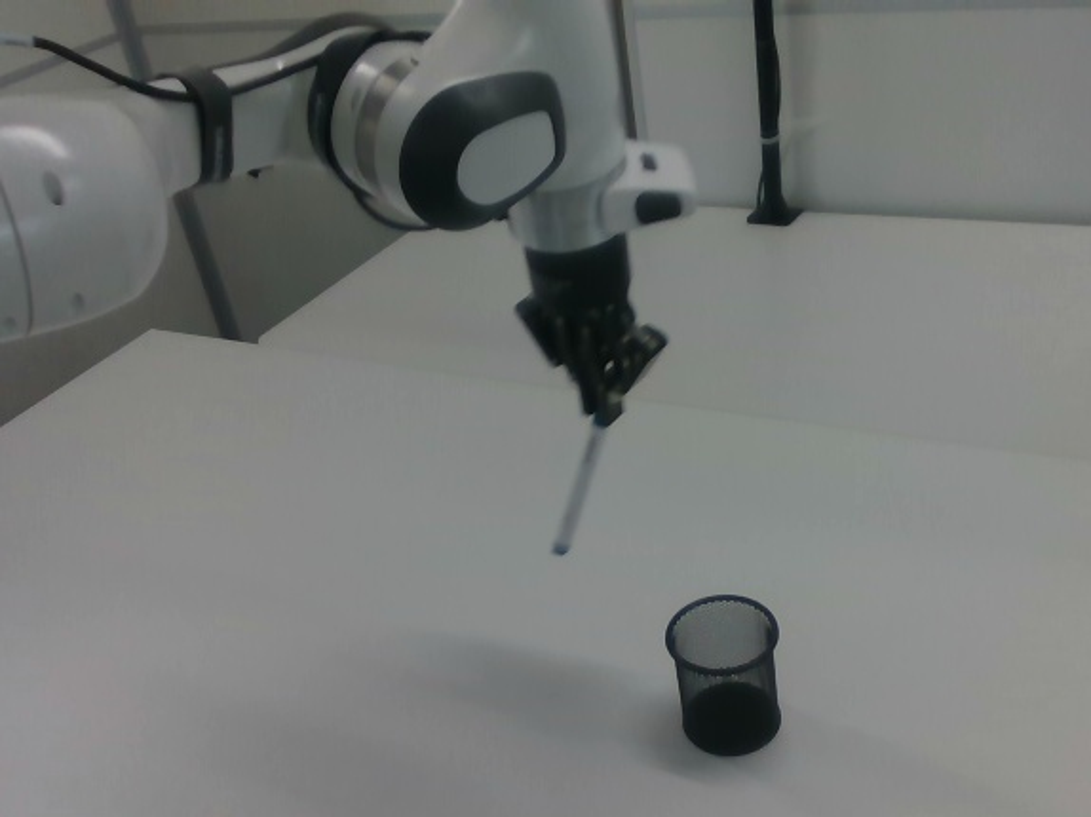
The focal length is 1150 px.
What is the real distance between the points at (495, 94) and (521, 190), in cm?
5.9
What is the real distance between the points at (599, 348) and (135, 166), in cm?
39.2
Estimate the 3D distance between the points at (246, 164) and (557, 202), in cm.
19.6
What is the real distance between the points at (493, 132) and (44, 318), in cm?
26.2
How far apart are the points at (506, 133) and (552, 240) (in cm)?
11.7
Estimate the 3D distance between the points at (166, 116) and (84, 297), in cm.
14.3
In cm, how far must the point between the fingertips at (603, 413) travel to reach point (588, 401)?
1.8
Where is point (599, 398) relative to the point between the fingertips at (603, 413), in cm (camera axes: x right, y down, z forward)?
-0.3, -1.1, -3.0
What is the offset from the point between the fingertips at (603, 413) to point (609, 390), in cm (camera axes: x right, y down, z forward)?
0.5, -1.6, -3.7
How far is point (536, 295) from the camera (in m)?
0.835
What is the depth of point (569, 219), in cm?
76.6
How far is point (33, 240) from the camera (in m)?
0.521
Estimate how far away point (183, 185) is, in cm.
66.9
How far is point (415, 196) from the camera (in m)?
0.676
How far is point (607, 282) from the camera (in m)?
0.816
